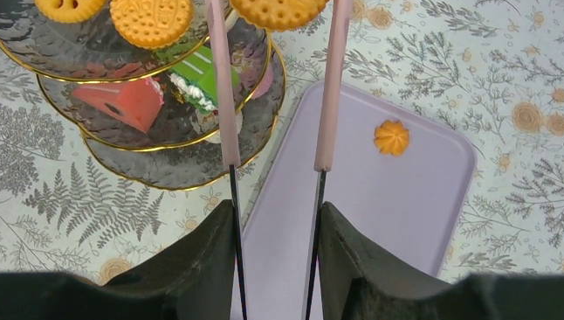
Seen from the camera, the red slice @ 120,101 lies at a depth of 288 mm.
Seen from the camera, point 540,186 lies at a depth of 458 mm.
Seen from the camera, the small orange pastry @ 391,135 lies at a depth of 444 mm.
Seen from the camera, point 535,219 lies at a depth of 451 mm.
